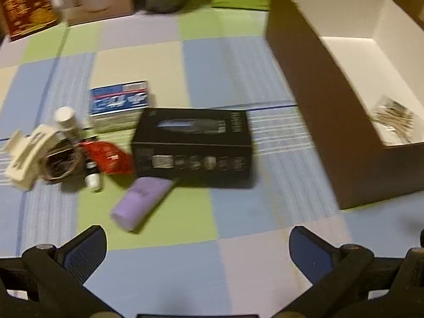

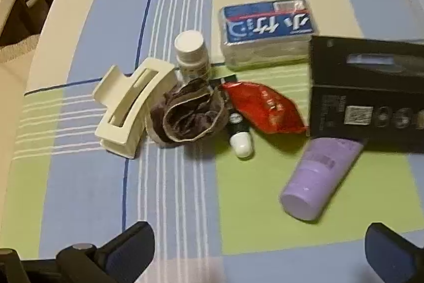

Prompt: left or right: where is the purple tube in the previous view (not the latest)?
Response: Left

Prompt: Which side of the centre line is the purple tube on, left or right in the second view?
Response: Right

